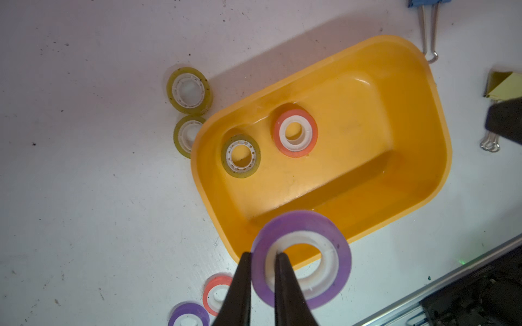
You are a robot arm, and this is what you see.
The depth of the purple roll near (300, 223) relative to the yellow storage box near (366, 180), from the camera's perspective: closer.
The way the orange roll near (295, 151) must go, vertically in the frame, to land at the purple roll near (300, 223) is down.
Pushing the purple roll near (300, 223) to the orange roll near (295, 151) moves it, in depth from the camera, farther
